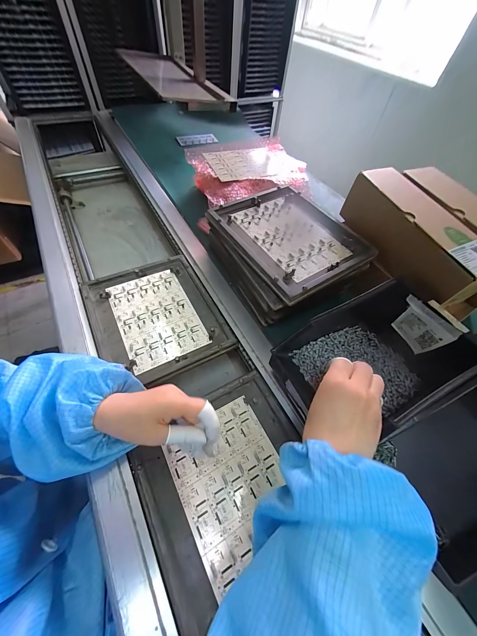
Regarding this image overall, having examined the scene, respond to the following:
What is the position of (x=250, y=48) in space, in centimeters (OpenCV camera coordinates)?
(5.1, -118.0, 105.7)

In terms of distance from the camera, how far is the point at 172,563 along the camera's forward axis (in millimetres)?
257

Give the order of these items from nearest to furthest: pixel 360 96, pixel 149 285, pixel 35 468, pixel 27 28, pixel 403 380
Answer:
pixel 35 468
pixel 403 380
pixel 149 285
pixel 27 28
pixel 360 96

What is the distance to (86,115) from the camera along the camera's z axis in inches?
39.55

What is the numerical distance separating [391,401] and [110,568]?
0.38 metres

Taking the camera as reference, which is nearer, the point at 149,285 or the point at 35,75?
the point at 149,285

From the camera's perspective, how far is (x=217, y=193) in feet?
1.83

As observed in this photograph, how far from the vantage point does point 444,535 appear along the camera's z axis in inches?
10.81

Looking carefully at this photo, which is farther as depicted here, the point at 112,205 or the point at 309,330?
the point at 112,205

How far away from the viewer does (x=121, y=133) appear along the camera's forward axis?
93.1cm

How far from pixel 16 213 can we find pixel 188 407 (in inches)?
80.28

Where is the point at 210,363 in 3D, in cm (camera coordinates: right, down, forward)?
(-5.6, 9.3, 49.2)

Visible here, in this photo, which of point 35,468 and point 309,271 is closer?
point 35,468

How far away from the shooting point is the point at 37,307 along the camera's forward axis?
136.4cm

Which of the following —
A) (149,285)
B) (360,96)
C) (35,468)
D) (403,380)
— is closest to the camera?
(35,468)

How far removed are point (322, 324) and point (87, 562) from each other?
436 millimetres

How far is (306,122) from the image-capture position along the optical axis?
4.614 ft

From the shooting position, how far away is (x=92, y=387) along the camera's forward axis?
27.2cm

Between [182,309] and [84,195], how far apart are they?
0.70 metres

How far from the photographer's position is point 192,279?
48.7 cm

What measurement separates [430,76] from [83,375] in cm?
233.2

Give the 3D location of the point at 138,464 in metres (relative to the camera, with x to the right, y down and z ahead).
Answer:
(-0.124, 0.180, 0.297)

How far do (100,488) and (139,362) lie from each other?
0.16 m
